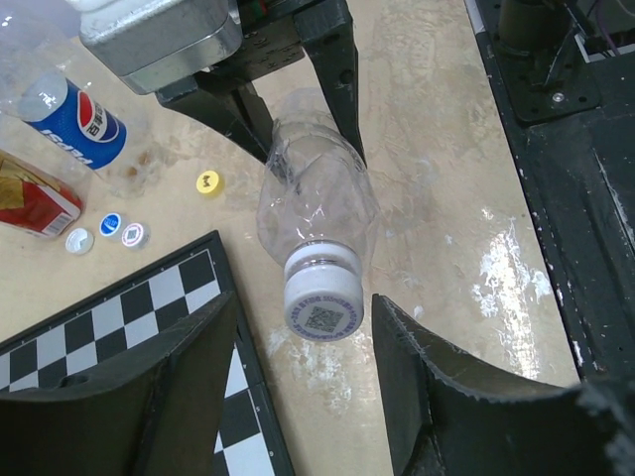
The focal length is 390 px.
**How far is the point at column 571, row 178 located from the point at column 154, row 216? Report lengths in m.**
Approx. 0.429 meters.

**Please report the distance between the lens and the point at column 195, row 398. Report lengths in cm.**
Approx. 10.0 centimeters.

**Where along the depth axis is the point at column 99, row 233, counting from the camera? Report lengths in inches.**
Approx. 18.3 inches.

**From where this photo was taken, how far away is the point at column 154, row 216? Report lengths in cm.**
Approx. 44.9 centimeters.

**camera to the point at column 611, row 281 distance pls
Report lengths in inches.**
Approx. 11.6 inches.

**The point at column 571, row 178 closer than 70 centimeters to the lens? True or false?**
True.

